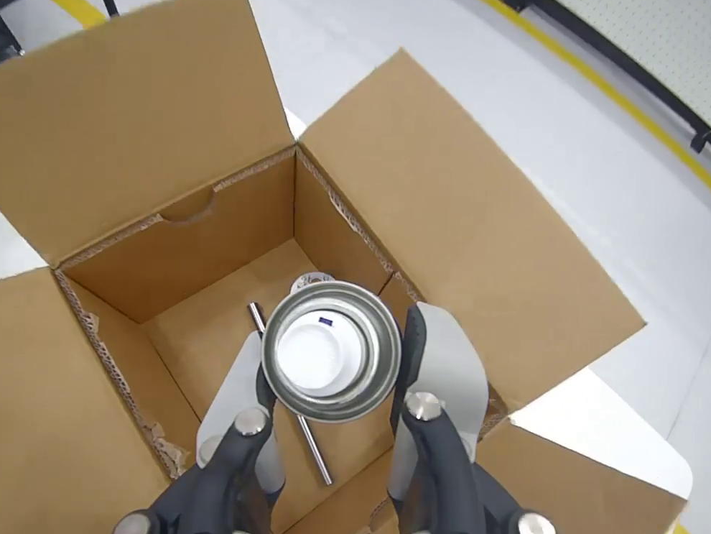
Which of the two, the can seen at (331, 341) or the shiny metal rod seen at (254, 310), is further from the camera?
shiny metal rod

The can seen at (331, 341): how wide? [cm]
3.9

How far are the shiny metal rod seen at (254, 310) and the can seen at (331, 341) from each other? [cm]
33.6

